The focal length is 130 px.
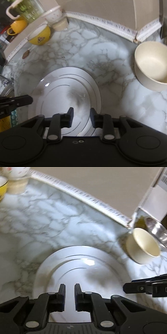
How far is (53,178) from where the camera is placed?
39.5 cm

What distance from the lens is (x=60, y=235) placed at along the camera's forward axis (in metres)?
0.341

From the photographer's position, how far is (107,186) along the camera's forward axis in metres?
0.332

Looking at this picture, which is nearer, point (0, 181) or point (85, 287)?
point (85, 287)

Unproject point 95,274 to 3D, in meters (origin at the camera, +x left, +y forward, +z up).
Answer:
(-0.027, 0.275, -0.052)

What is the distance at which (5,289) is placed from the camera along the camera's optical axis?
21.0cm

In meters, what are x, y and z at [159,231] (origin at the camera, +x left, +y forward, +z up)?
(-0.347, 0.504, 0.088)

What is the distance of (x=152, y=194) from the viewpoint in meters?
0.468

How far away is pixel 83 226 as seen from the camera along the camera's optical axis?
1.296 ft

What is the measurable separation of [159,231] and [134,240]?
27.5 centimetres

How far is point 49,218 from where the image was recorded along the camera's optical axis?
14.46 inches

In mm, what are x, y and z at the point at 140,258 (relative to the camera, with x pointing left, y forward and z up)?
(-166, 340, -20)

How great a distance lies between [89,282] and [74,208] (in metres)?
0.268

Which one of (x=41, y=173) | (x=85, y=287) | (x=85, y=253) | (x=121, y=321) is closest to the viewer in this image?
(x=121, y=321)

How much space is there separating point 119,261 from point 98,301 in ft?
0.942

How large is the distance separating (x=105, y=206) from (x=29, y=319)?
0.376 m

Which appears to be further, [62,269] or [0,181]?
[0,181]

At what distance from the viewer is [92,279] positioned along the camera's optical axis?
0.268 m

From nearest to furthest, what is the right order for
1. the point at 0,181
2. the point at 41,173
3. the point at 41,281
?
the point at 41,281 < the point at 0,181 < the point at 41,173

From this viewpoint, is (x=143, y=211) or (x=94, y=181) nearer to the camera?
(x=94, y=181)

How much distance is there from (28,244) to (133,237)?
0.282m

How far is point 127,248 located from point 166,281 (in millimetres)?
218

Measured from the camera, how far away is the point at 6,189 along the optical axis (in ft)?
1.227
